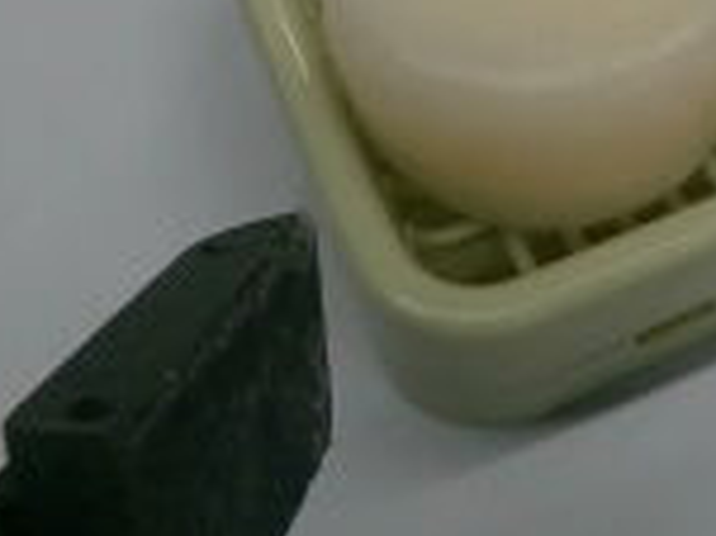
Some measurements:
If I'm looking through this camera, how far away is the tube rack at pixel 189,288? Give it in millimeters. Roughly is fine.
No tube rack visible
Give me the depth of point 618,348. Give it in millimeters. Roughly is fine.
153 mm
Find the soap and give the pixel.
538,2
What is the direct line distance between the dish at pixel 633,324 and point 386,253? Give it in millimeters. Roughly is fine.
38 mm
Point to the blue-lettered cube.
Not in this picture
